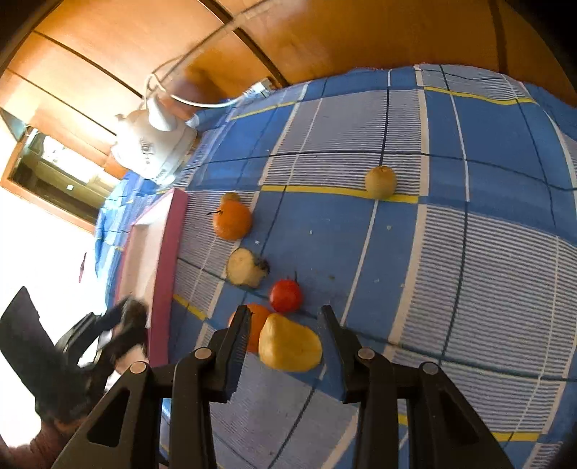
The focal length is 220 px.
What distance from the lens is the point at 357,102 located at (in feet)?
0.692

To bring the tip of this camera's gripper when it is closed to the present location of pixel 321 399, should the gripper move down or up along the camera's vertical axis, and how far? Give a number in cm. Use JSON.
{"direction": "down", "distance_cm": 7.2}

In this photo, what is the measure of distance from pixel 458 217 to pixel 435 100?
0.146m

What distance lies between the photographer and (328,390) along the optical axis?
0.449ft

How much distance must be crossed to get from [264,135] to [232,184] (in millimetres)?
85

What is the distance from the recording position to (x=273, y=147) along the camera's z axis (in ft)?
0.849

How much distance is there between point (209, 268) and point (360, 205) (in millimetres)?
175

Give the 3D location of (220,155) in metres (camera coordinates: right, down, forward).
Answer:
(-0.100, -0.153, 0.319)

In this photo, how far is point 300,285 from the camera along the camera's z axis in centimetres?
18.0

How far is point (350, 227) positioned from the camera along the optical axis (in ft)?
0.568

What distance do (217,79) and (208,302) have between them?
433mm

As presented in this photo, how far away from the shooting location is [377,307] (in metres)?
0.142

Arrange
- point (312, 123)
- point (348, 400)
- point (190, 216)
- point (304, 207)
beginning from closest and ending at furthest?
point (348, 400) < point (304, 207) < point (312, 123) < point (190, 216)

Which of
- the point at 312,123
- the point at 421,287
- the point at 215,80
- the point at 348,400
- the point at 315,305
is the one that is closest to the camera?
the point at 348,400

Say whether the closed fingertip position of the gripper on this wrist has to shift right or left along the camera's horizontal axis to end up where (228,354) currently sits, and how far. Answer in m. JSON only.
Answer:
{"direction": "left", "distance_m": 0.023}

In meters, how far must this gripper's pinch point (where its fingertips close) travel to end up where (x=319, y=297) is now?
0.047

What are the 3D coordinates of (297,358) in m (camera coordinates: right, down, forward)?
(0.009, 0.068, 0.130)

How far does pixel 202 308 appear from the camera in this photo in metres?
0.229

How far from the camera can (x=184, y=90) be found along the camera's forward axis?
385 millimetres

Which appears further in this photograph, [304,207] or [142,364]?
[304,207]

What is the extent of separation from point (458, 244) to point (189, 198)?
351mm

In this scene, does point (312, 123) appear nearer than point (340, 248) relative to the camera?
No

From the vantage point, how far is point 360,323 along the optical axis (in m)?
0.145

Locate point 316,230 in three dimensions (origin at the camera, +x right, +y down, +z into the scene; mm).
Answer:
(28, -19, 190)

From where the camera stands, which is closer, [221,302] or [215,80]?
[221,302]

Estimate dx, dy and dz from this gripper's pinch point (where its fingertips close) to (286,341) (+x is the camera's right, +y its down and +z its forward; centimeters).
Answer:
(0.0, 1.8, 0.0)
